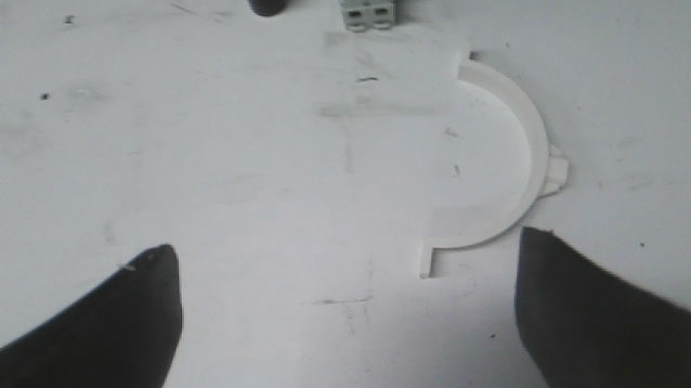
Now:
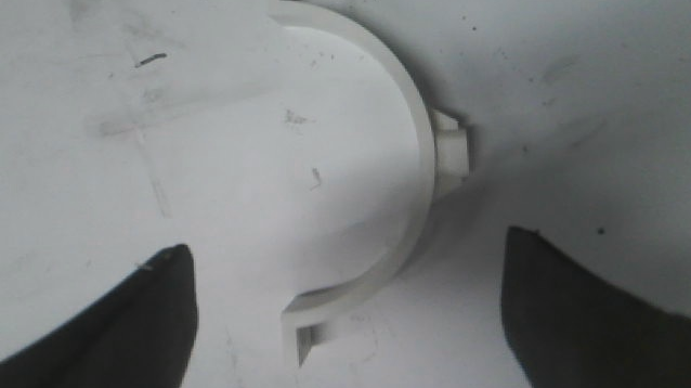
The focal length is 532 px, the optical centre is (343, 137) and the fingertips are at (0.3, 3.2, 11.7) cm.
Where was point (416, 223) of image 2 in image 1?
[520, 208]
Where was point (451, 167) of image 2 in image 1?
[555, 177]
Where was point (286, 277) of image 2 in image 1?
[421, 226]
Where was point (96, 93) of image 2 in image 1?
[326, 90]
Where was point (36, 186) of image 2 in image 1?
[267, 135]
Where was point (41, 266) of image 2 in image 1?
[253, 184]
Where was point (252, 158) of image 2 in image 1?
[416, 150]
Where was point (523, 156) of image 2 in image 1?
[598, 187]
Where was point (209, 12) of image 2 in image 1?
[412, 62]
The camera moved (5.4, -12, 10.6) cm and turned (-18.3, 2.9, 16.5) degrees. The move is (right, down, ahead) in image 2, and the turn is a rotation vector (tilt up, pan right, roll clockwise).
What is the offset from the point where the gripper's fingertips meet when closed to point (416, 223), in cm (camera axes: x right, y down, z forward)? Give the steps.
Match in image 1: (520, 208)
Lens distortion: small
Without the rotation = (520, 208) rotated by (18.3, -2.9, -16.5) degrees = (483, -11)
Parallax in y = -11 - 223 = -234 px
Pixels from centre = -11 - 137 = -148 px
Depth = (focal length * move down - pixels from centre * move ahead) / parallax = (532 * (-12) - (-148) * 10.6) / (-234) = (-6384 - (-1568.8)) / (-234) = -4815.2 / (-234) = 20.6 cm
Right of the camera = (x - centre x) * depth / focal length = (416 - 343) * 20.6 / 532 = 2.8 cm
Down from the camera = (y - centre y) * depth / focal length = (223 - 137) * 20.6 / 532 = 3.3 cm
From the fingertips = (right, down, depth) - fingertips = (2.8, 3.3, 20.6) - (0.3, 3.2, 11.7) = (2.5, 0.1, 8.9) cm
Between the fingers? no
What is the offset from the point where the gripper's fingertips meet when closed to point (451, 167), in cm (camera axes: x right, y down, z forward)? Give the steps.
Match in image 1: (555, 177)
Lens distortion: small
Without the rotation = (555, 177) rotated by (18.3, -2.9, -16.5) degrees = (511, -53)
Parallax in y = -53 - 167 = -220 px
Pixels from centre = -53 - 137 = -190 px
Depth = (focal length * move down - pixels from centre * move ahead) / parallax = (532 * (-12) - (-190) * 10.6) / (-220) = (-6384 - (-2014)) / (-220) = -4370 / (-220) = 19.9 cm
Right of the camera = (x - centre x) * depth / focal length = (451 - 343) * 19.9 / 532 = 4.0 cm
Down from the camera = (y - centre y) * depth / focal length = (167 - 137) * 19.9 / 532 = 1.1 cm
From the fingertips = (right, down, depth) - fingertips = (4.0, 1.1, 19.9) - (0.3, 3.2, 11.7) = (3.7, -2.1, 8.2) cm
Between the fingers? no
